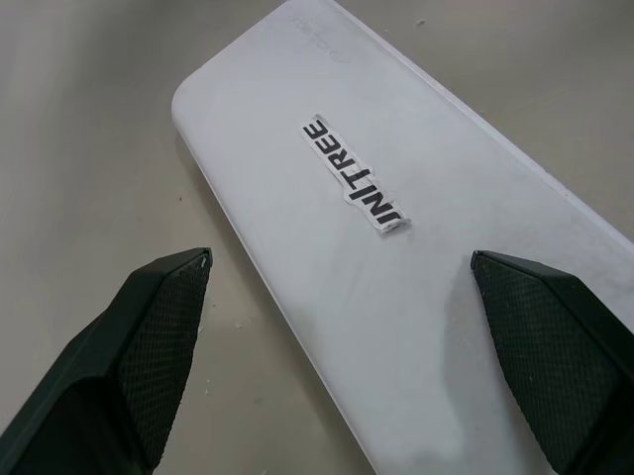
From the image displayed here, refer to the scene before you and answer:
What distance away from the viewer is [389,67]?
0.124 metres

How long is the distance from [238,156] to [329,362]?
2.98 inches

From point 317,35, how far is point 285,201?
0.067 meters

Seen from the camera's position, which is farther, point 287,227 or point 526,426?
point 287,227

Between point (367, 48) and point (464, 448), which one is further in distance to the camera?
point (367, 48)

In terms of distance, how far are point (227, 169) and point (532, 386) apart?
10.8 cm

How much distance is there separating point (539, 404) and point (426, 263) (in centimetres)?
4.2

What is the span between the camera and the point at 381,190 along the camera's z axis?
0.113 metres

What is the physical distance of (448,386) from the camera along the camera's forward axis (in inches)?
3.67

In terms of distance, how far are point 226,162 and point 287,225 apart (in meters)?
0.036

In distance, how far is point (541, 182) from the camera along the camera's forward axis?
0.330 feet

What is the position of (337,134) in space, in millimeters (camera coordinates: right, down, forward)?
(6, -33, 123)

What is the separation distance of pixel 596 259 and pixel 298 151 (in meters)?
0.087

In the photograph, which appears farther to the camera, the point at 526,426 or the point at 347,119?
the point at 347,119

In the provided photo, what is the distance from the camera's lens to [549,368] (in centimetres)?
7.1

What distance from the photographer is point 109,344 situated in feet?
0.197

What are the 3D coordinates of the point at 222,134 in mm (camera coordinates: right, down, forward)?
(-34, -38, 140)

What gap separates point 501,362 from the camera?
8.5 cm

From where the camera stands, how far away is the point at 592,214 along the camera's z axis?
3.71 inches

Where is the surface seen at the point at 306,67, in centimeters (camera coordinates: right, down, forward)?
(-0.4, -6.1, 13.9)

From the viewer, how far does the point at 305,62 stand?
0.140 metres
